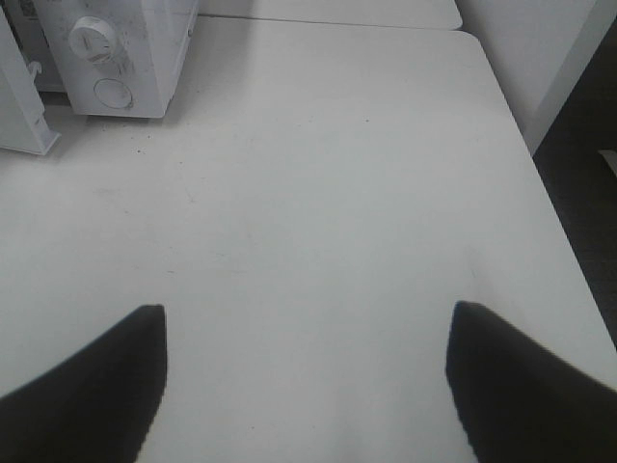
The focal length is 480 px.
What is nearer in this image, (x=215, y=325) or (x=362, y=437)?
(x=362, y=437)

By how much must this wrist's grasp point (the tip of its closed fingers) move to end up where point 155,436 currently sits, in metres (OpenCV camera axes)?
(-0.101, 0.118, 0.202)

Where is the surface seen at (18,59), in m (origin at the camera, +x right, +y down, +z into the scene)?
(-0.247, -0.131, 0.416)

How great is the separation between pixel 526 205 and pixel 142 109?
1.318ft

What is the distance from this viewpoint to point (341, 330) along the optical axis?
0.379m

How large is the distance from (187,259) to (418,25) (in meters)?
0.500

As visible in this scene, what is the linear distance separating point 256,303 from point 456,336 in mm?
289

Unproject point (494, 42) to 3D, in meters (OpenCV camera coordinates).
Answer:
(0.259, -0.235, 0.675)

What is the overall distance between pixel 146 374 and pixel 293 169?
0.400 metres

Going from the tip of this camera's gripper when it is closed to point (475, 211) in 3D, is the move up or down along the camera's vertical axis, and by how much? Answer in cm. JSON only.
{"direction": "up", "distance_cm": 3.2}

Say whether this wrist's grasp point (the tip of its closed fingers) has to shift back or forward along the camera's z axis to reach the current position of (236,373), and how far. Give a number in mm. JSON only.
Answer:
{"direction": "forward", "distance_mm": 232}

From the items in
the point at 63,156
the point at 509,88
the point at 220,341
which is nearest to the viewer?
the point at 220,341

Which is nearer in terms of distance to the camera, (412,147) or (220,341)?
(220,341)

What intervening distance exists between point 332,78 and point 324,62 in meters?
0.037

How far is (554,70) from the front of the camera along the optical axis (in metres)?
0.536

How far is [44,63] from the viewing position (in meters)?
0.469

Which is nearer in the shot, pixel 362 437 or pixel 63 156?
pixel 362 437

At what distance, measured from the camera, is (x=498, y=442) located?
0.317 feet

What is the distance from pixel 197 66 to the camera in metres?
0.605

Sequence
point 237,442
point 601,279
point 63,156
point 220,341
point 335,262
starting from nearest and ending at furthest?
1. point 237,442
2. point 220,341
3. point 335,262
4. point 63,156
5. point 601,279

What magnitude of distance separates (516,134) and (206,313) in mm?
399

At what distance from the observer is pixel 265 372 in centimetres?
35.4

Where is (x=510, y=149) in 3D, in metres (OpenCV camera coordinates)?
(0.224, -0.069, 0.536)

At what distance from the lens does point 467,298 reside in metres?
0.406

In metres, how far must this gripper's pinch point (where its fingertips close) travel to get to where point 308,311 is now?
0.273

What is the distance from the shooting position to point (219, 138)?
1.705 ft

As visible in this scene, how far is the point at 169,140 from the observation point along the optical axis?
51.2cm
